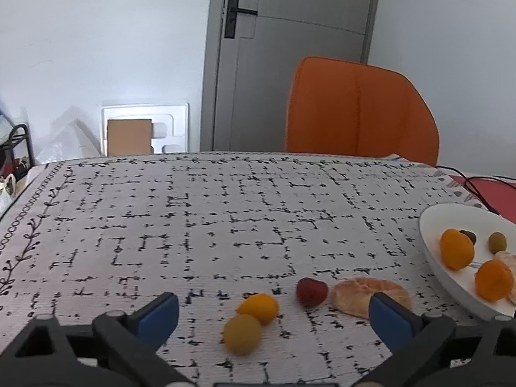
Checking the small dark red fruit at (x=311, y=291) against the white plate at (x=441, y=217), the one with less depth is the small dark red fruit.
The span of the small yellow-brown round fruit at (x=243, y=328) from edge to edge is 1 in.
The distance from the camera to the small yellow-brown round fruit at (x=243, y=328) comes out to 8 in.
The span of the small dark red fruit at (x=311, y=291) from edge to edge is 1 in.
